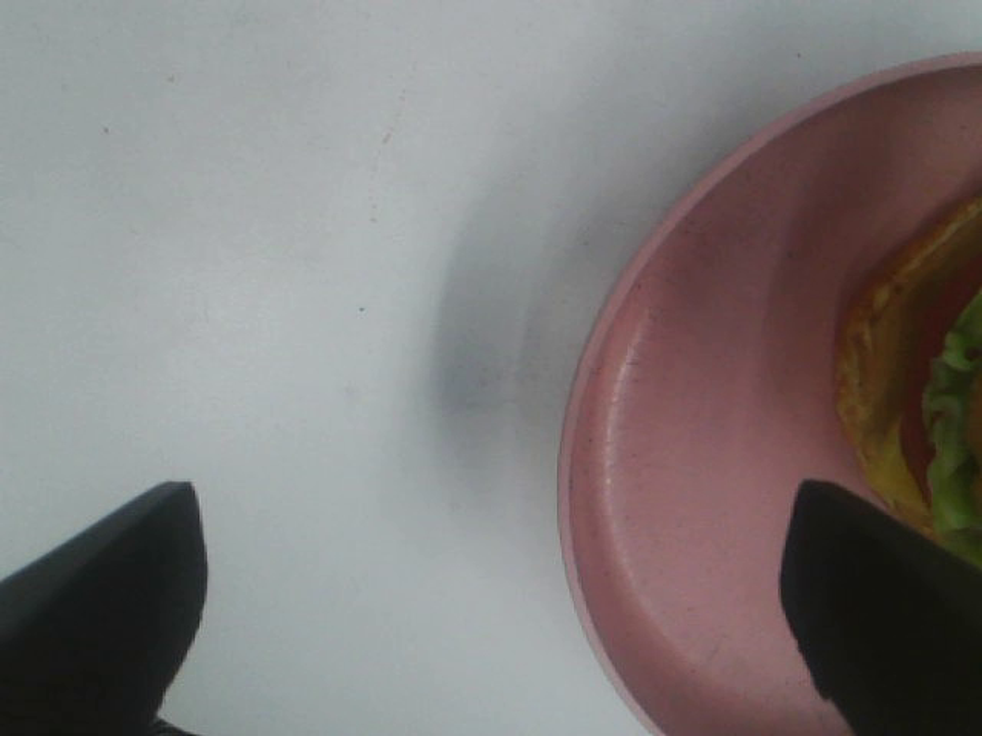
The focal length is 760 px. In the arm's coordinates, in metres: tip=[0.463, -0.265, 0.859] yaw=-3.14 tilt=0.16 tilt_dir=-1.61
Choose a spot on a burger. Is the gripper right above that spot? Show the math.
Burger: at (909, 348)
Where the gripper would land: (481, 379)
Error right in the picture ≈ 0.102 m
Error up in the picture ≈ 0.017 m
Picture right, in the arm's axes = (cos(yaw), sin(yaw)) = (cos(-3.14), sin(-3.14)) = (-1.000, -0.002)
Picture up, in the arm's axes = (-sin(yaw), cos(yaw)) = (0.002, -1.000)
Move = error right × picture right + error up × picture up = 0.102 × (-1.000, -0.002) + 0.017 × (0.002, -1.000) = (-0.102, -0.017) m
Target = tip + move = (0.463, -0.265) + (-0.102, -0.017) = (0.361, -0.282) m
Length of the move = √((-0.102)² + (-0.017)²) = 0.103 m
Lined up (within 0.02 m)? 0.103 ≥ 0.02, so no
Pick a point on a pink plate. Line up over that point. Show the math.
Pink plate: at (700, 414)
Where the gripper would land: (481, 379)
Error right in the picture ≈ 0.064 m
Error up in the picture ≈ -0.010 m
Picture right, in the arm's axes = (cos(yaw), sin(yaw)) = (cos(-3.14), sin(-3.14)) = (-1.000, -0.002)
Picture up, in the arm's axes = (-sin(yaw), cos(yaw)) = (0.002, -1.000)
Move = error right × picture right + error up × picture up = 0.064 × (-1.000, -0.002) + (-0.010) × (0.002, -1.000) = (-0.064, 0.010) m
Target = tip + move = (0.463, -0.265) + (-0.064, 0.010) = (0.399, -0.255) m
Length of the move = √((-0.064)² + 0.010²) = 0.065 m
Lined up already (within 0.02 m)? 0.065 ≥ 0.02, so no
